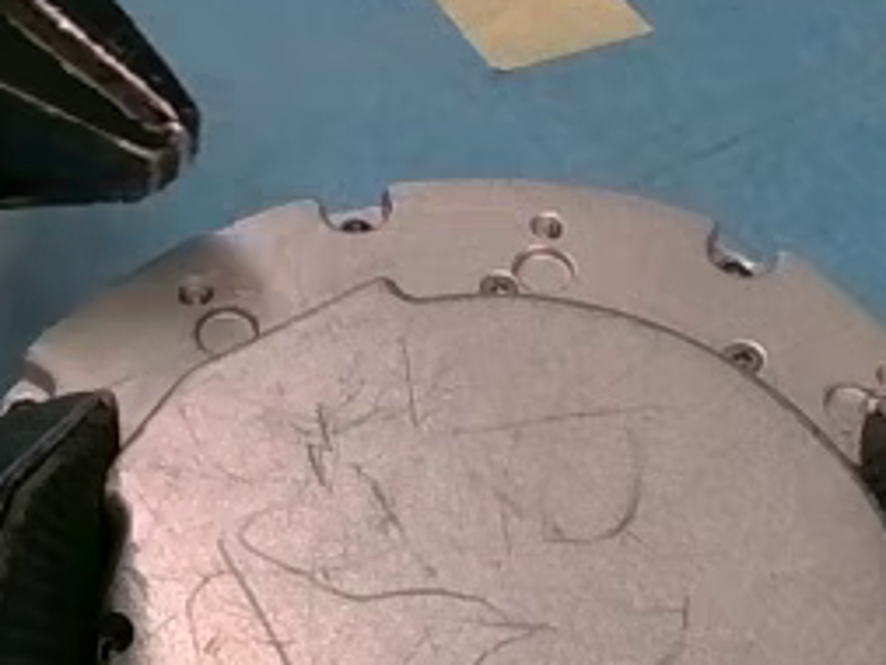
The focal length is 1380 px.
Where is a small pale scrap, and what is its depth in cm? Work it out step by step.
Position in the image: (523, 19)
Endpoints: (441, 9), (650, 29)
Size in pixels = √((650 - 441)² + (29 - 9)²) = 210 px
Actual size ≈ 2.9 cm
Depth = focal length · actual size / size in pixels = 1380 · 2.9 / 210 = 19.1 cm
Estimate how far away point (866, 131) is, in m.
0.179
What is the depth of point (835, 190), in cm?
17.3
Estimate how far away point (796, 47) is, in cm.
18.8
